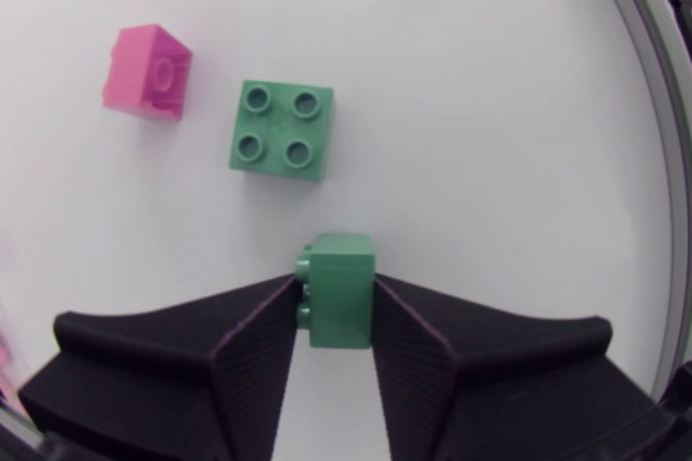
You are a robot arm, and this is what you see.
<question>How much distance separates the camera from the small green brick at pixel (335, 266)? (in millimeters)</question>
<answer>95 mm</answer>
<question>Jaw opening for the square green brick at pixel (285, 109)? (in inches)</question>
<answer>1.2 in</answer>
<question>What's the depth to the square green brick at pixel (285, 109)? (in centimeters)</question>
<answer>10.5 cm</answer>
